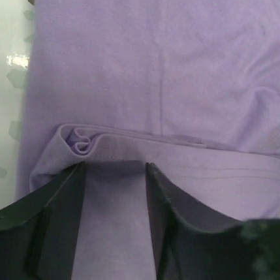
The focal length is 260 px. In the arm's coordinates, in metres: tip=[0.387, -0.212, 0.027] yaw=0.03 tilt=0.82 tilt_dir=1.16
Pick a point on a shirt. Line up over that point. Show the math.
Shirt: at (176, 64)
Spot straight below the gripper: (110, 164)
Error right in the image ≈ 0.046 m
Error up in the image ≈ 0.062 m
Image right, in the arm's axes = (cos(yaw), sin(yaw)) = (cos(0.03), sin(0.03)) = (1.000, 0.030)
Image up, in the arm's axes = (-sin(yaw), cos(yaw)) = (-0.030, 1.000)
Move = error right × image right + error up × image up = 0.046 × (1.000, 0.030) + 0.062 × (-0.030, 1.000) = (0.044, 0.063) m
Target = tip + move = (0.387, -0.212) + (0.044, 0.063) = (0.431, -0.149) m
Length of the move = √(0.044² + 0.063²) = 0.077 m
Lined up before the move (within 0.02 m)? 0.077 ≥ 0.02, so no
